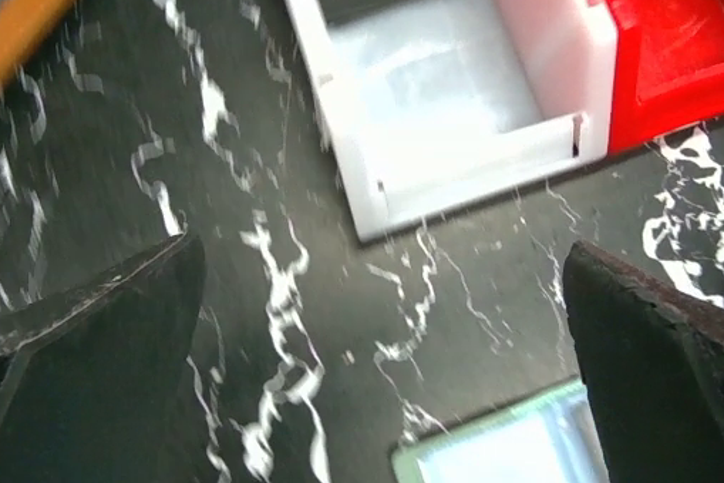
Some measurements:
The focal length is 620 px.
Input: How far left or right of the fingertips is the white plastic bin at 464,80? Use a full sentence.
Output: Centering the tool tip on the white plastic bin at 464,80 calls for a sideways translation of 41 mm right.
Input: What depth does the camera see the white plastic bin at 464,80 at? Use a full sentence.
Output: The white plastic bin at 464,80 has a depth from the camera of 317 mm.
